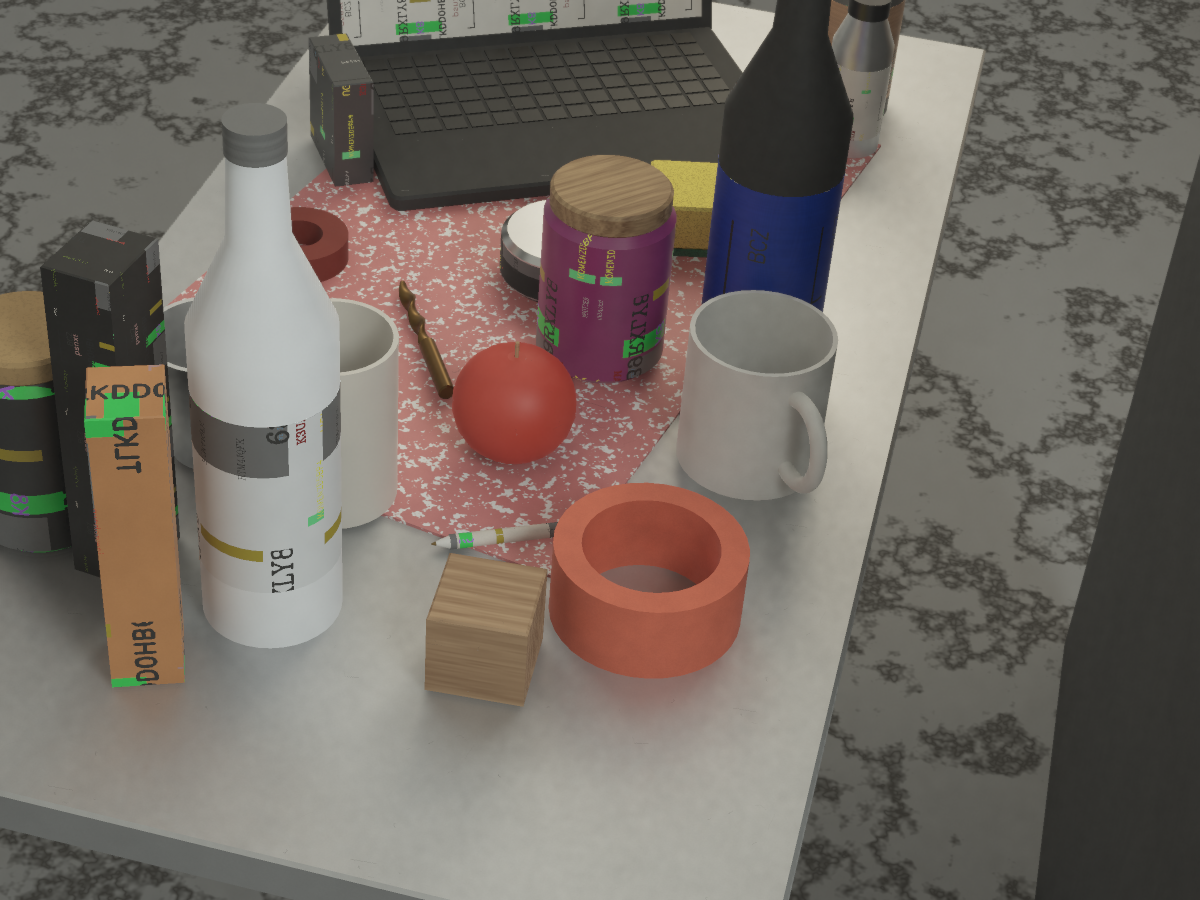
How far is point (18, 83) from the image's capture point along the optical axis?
9.266ft

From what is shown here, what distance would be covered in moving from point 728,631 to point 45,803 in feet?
1.198

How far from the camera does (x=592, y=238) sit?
1283mm

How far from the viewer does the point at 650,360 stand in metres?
1.351

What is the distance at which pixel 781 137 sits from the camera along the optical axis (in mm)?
1231

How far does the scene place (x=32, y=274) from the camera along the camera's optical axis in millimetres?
2486

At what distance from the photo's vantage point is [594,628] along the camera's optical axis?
1140mm

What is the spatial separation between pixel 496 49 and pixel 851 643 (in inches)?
28.92

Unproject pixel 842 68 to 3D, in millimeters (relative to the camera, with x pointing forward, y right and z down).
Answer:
(1549, 175, -275)

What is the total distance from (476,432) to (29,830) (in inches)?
13.46

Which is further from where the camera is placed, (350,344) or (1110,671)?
(1110,671)

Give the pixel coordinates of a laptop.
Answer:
(532, 90)

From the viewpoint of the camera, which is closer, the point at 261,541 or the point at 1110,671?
the point at 261,541

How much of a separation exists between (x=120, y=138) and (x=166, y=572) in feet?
5.788

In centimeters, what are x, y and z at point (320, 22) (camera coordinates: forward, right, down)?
(301.1, -39.1, -59.9)

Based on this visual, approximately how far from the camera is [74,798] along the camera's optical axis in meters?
1.059

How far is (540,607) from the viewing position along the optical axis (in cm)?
113.2

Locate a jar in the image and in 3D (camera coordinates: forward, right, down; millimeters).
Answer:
[606, 267], at (1289, 4, -109)

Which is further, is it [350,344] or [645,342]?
[645,342]
